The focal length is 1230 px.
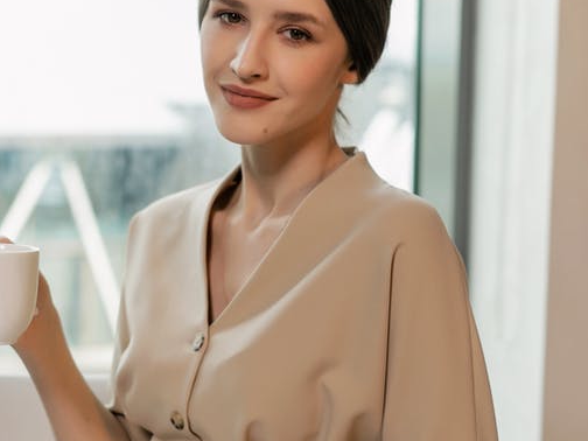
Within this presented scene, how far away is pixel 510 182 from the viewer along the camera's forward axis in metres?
2.09

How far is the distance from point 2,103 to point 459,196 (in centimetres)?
83

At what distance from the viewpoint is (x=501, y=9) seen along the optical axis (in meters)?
2.10

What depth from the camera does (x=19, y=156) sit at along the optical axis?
7.17ft

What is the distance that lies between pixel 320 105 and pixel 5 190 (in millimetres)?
1080

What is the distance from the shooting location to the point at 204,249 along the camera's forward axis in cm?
133

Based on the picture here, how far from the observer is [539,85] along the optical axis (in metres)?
1.97

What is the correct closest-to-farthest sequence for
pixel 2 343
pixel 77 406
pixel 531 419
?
pixel 2 343, pixel 77 406, pixel 531 419

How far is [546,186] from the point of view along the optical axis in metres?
1.94

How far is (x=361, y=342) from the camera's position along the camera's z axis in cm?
119

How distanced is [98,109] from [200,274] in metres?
0.98

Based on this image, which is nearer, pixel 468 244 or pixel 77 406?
pixel 77 406

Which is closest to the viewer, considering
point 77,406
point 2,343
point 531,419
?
point 2,343

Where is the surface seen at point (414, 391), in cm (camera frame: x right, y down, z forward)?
(11, 16, 115)

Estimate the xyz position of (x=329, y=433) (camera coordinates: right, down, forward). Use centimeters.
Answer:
(3, 21, 119)

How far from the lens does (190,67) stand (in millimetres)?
2272

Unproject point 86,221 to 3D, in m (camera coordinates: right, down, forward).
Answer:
(-0.38, 0.00, 2.24)

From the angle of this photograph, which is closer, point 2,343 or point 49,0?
point 2,343

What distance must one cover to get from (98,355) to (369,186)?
114 centimetres

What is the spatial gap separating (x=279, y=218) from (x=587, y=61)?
0.80 m

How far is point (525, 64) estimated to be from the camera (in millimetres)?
2027

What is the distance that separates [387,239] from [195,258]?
0.82 ft

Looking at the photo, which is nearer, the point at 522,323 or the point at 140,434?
the point at 140,434
